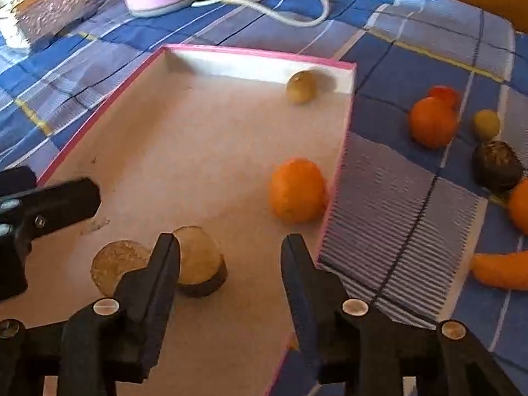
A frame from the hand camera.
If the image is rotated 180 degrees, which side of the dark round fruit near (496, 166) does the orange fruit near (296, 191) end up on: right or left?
right
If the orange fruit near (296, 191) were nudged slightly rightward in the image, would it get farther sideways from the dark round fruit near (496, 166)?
no
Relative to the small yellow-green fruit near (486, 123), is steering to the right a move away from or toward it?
toward
